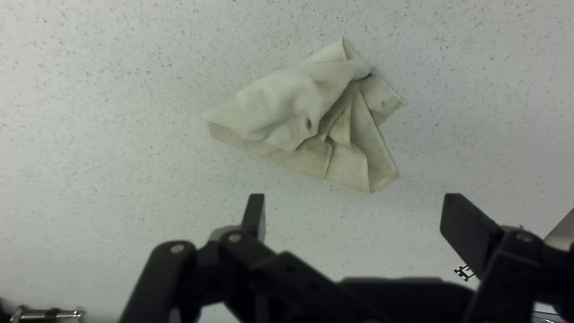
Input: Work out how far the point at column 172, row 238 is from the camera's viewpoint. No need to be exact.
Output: 428 millimeters.
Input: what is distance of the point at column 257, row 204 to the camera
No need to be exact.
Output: 144 millimeters.
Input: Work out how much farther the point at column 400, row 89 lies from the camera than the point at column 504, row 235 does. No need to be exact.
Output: 218 millimeters.
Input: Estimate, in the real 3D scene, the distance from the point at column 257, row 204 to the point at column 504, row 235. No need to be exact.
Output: 95 millimeters.
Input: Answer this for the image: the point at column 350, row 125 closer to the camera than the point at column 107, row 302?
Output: Yes.
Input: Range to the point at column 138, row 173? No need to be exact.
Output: 372 millimeters.
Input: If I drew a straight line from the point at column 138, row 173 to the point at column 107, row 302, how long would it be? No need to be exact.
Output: 248 millimeters.
